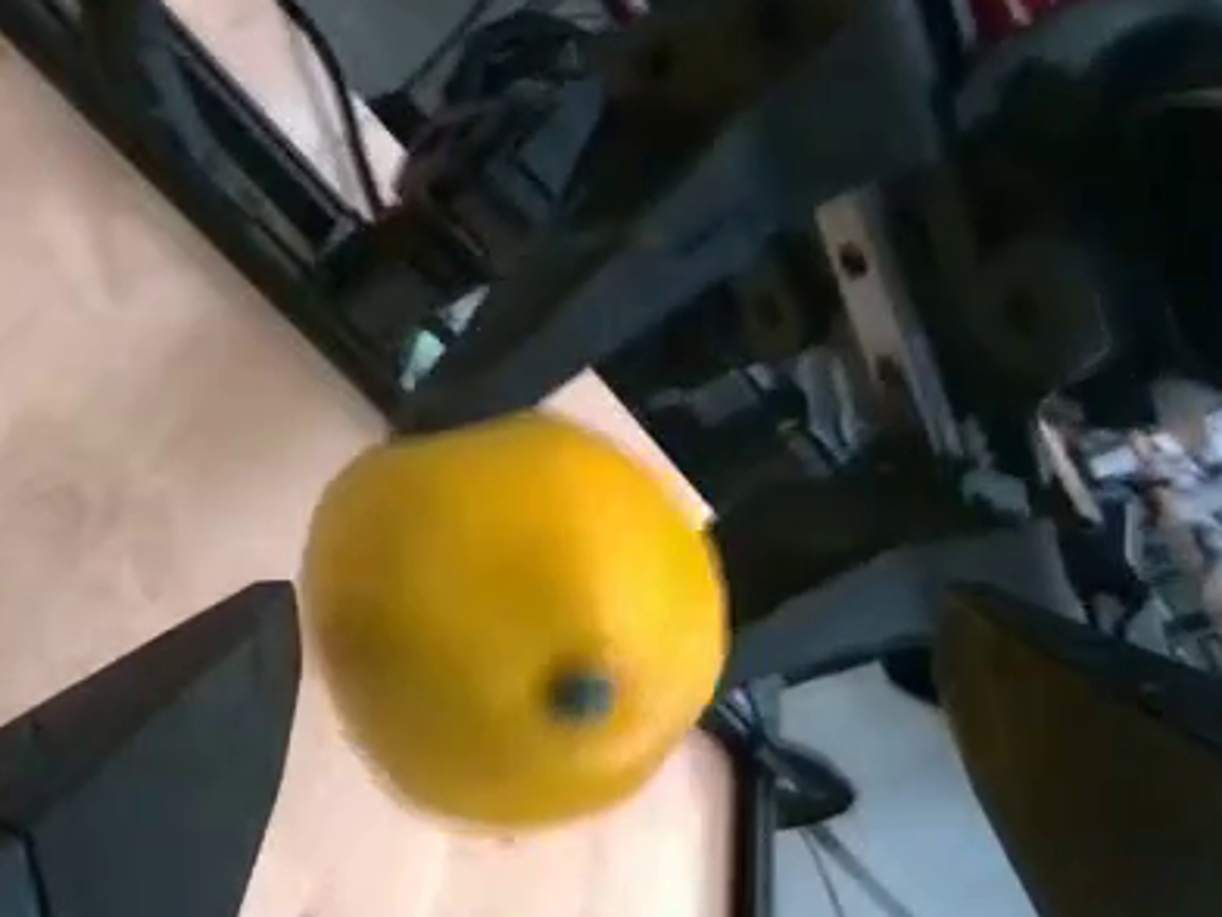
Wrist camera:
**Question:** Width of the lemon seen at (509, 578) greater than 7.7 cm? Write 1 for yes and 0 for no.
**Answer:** 0

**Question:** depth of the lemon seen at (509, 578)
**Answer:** 10.4 cm or so.

